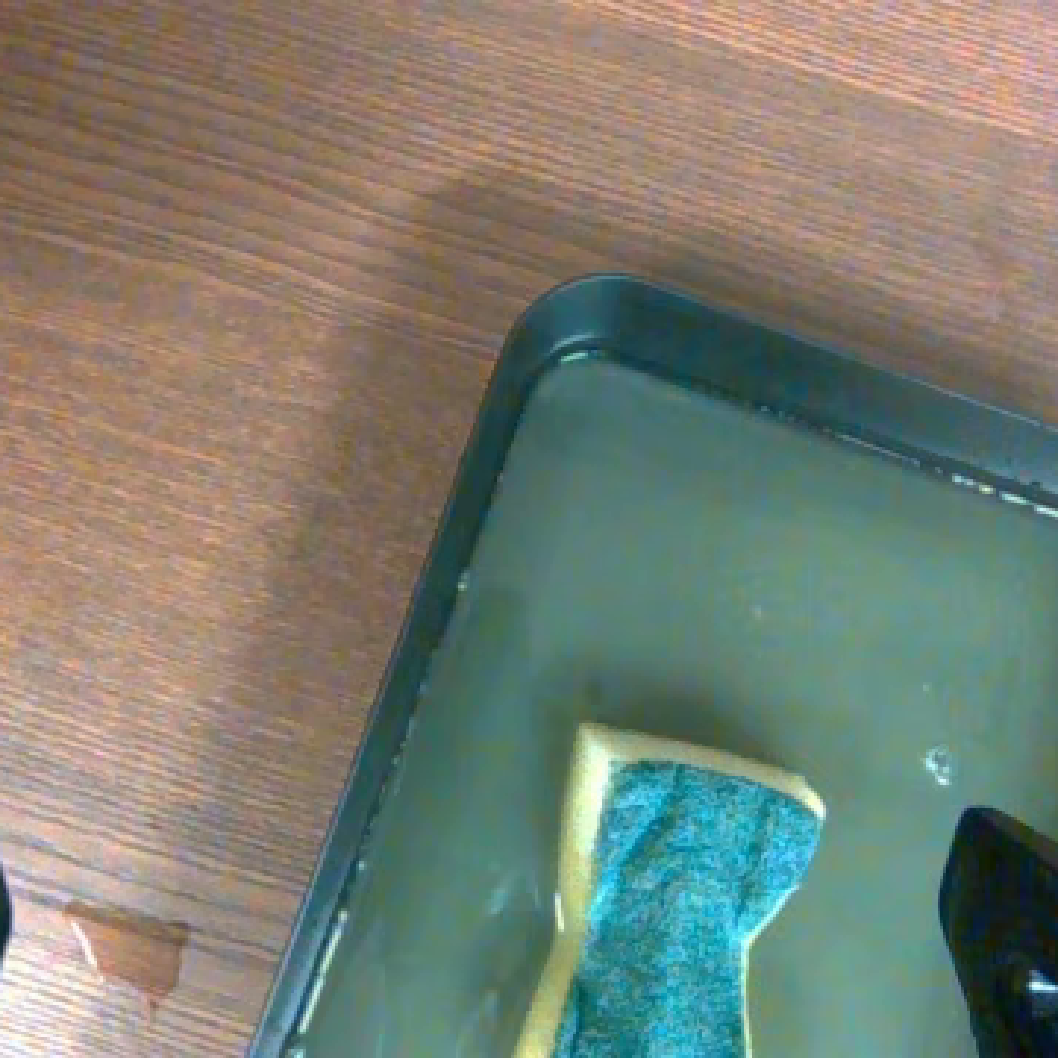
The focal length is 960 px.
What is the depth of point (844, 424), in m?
0.240
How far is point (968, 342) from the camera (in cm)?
25.2
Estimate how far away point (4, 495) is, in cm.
24.6
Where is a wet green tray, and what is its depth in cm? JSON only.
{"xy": [509, 471], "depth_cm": 24.4}
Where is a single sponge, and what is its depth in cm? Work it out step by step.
Position in the image: (671, 886)
Edges: (557, 890), (765, 930)
Size in the image = sqrt((765 - 557)^2 + (930 - 890)^2) = 212 px
Actual size: about 4.7 cm
Depth = focal length * actual size / size in the image = 960 * 4.7 / 212 = 21.3 cm
